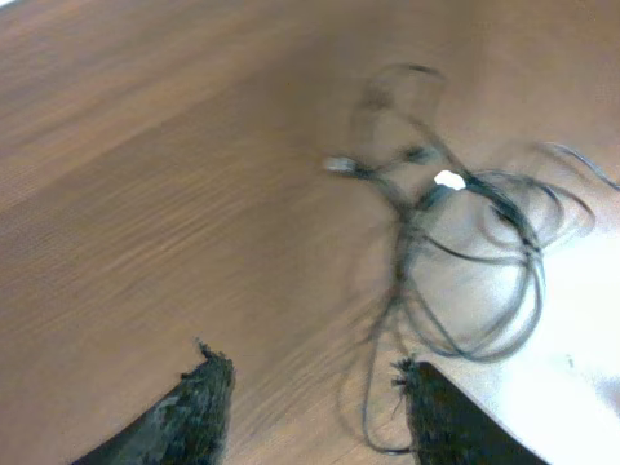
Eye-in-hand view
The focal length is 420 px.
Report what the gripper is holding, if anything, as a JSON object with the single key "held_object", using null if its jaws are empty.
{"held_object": null}
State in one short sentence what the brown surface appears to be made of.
It appears to be made of wood or a wood-look material.
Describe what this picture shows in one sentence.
A tangled dark cable lies on a brown wood-grained surface with bright glare at the right, while two dark gripper fingertips show at the bottom edge.
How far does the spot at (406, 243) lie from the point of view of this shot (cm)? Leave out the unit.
39.5
